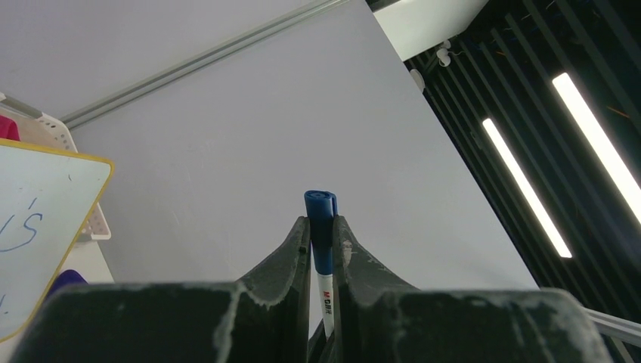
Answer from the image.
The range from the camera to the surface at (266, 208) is 85.9 centimeters.
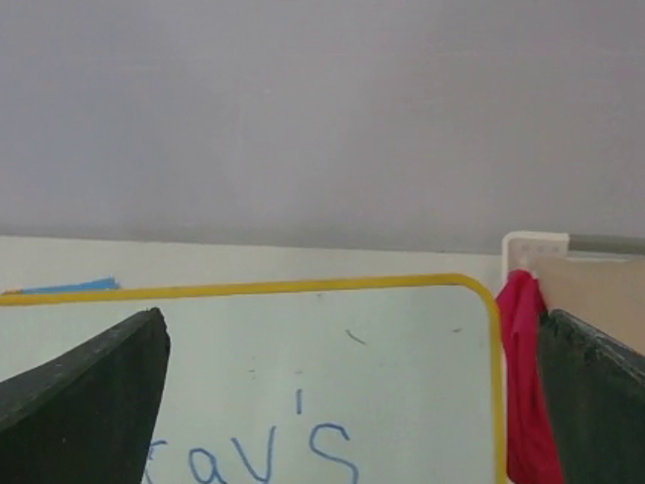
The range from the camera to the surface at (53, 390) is 9.6 centimeters.
